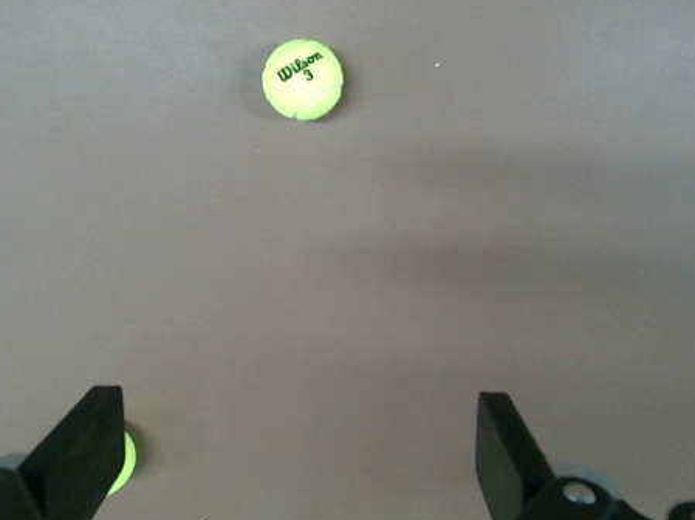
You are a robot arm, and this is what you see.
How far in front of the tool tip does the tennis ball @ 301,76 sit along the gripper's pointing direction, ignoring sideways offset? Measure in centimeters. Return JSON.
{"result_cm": 33.9}

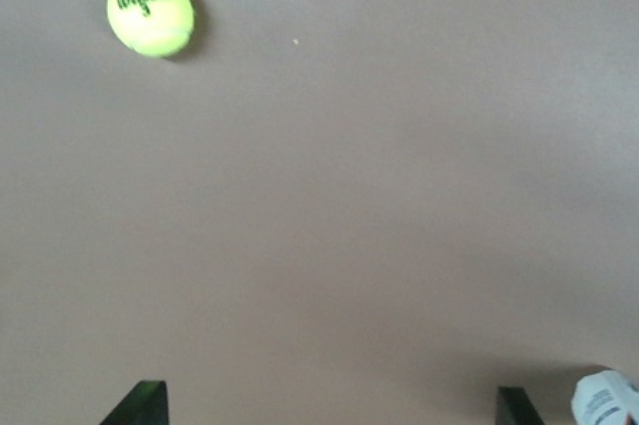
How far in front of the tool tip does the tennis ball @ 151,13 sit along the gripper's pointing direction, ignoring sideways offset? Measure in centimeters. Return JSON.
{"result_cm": 30.3}

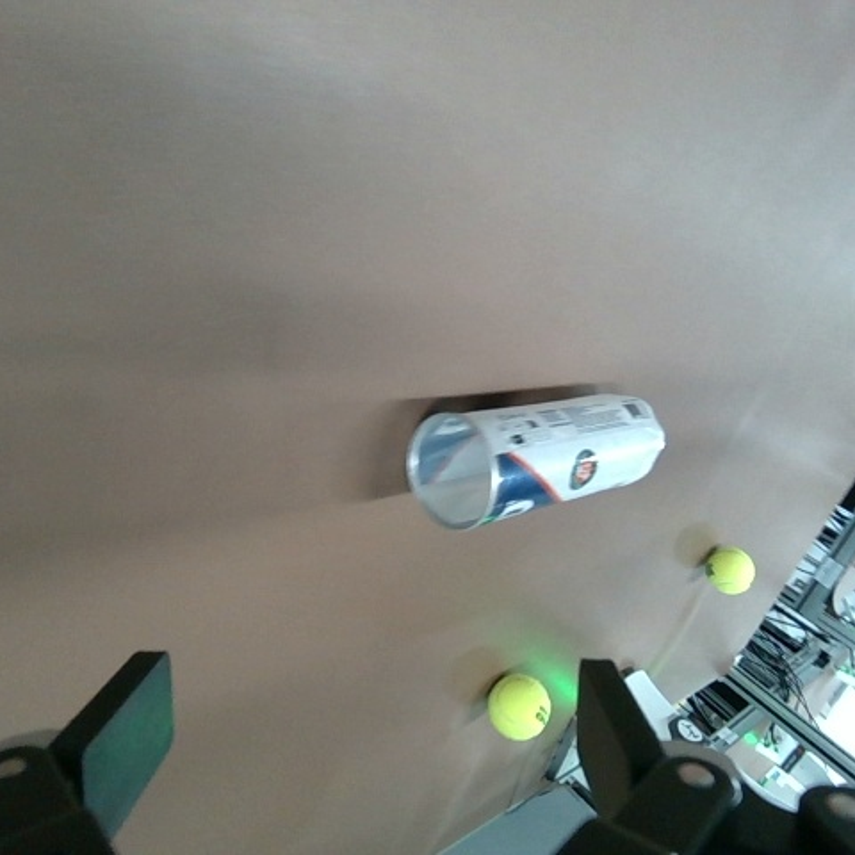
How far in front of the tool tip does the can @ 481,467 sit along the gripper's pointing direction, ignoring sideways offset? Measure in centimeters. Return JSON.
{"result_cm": 25.6}

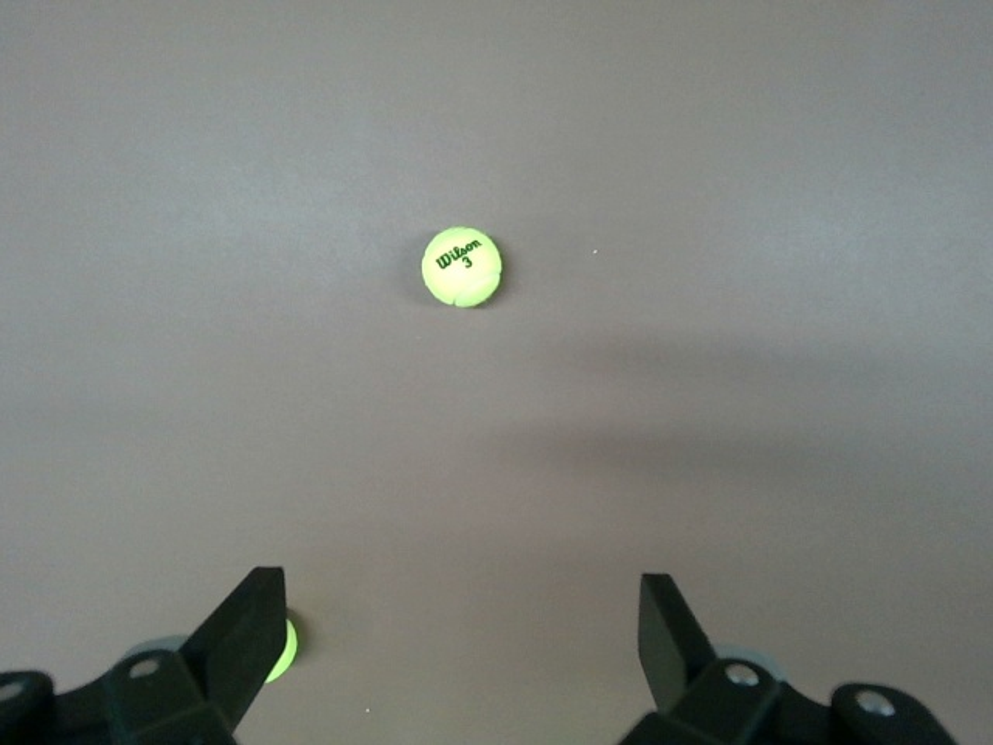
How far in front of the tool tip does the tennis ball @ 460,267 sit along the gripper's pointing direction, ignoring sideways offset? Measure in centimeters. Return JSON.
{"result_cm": 34.7}

